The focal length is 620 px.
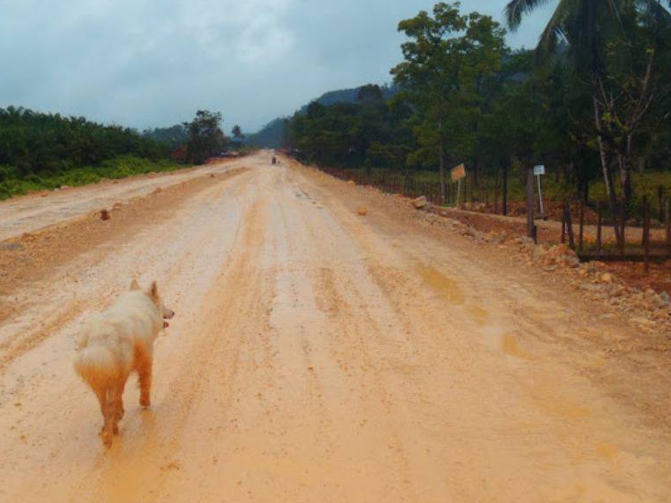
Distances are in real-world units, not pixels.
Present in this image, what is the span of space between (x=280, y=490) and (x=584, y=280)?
23.3 feet

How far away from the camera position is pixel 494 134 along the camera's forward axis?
3217cm

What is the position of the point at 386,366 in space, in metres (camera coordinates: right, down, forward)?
(0.50, 1.12, 6.11)

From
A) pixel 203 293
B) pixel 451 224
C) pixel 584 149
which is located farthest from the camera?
pixel 584 149

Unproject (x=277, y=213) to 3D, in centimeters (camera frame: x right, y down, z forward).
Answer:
(-176, -115, 1867)

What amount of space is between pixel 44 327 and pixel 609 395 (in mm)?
6065

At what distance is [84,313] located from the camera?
7780 millimetres

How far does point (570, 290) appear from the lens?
916cm

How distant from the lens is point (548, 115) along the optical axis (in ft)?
86.2

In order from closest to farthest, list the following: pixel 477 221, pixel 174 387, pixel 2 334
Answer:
pixel 174 387 → pixel 2 334 → pixel 477 221

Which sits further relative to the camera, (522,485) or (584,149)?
(584,149)

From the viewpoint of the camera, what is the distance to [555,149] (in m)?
25.6

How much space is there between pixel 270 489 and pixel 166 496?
65 cm

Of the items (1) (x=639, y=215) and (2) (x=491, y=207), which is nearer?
(1) (x=639, y=215)

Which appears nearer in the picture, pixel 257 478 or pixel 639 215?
pixel 257 478

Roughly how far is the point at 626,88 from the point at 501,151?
1504 centimetres

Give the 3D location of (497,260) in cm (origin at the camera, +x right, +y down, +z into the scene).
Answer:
(302, 17, 1163)

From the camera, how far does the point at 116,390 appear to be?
14.7 ft

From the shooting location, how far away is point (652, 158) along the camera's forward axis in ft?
116

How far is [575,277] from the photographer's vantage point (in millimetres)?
9911

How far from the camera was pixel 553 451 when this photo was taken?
4.49 meters

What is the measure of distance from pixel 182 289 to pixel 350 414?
4717 mm

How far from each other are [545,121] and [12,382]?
24873 millimetres
